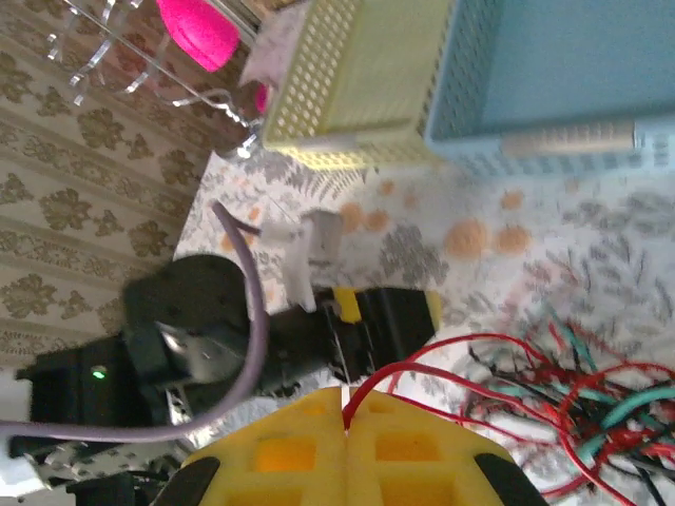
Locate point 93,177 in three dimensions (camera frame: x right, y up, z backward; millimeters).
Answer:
(-399, 121, -659)

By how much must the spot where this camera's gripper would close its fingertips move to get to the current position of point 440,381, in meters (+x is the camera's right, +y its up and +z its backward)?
(0.085, -0.075, -0.260)

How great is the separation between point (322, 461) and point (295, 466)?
0.013 metres

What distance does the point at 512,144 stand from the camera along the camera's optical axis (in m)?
0.288

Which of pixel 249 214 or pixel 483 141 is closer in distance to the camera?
pixel 483 141

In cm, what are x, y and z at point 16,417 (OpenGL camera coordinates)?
(-18.4, -9.4, -23.1)

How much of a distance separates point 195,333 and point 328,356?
11.9cm

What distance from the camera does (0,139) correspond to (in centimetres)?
56.7

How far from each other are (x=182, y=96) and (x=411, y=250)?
57.3cm

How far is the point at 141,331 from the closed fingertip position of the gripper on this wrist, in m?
0.169

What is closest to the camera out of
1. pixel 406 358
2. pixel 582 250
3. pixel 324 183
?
pixel 406 358

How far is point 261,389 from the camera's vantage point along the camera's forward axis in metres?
0.285

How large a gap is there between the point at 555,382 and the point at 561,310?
5.4 cm

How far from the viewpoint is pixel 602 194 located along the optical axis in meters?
0.320

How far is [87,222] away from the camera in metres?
0.659

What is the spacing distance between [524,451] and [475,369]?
68 mm

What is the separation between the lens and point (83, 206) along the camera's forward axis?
65.3 centimetres

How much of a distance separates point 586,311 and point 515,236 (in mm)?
83

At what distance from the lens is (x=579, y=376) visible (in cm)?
29.0

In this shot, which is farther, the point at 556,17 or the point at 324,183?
the point at 324,183

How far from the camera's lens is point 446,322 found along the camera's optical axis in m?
0.366

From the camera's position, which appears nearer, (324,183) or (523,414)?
(523,414)

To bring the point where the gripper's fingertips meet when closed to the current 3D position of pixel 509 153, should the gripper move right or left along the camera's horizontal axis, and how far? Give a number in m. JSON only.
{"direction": "right", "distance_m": 0.120}

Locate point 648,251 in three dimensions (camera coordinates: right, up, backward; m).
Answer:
(0.219, 0.001, -0.290)

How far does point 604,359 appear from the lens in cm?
28.6

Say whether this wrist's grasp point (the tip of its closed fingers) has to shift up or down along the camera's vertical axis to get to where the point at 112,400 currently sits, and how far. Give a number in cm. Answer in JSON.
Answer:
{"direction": "down", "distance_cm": 5.0}

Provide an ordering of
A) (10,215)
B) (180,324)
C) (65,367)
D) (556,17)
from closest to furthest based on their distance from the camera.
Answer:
(180,324) → (65,367) → (556,17) → (10,215)
